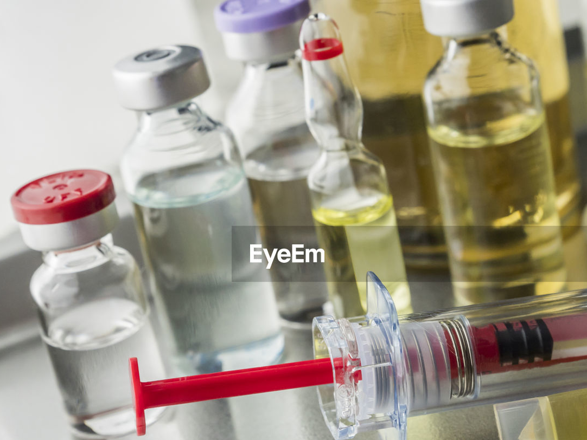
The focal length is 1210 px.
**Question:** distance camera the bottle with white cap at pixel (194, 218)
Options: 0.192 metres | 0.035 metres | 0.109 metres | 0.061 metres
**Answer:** 0.192 metres

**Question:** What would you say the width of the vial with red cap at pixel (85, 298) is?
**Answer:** 0.017 metres

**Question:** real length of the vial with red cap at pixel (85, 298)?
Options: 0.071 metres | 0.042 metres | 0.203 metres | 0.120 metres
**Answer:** 0.042 metres

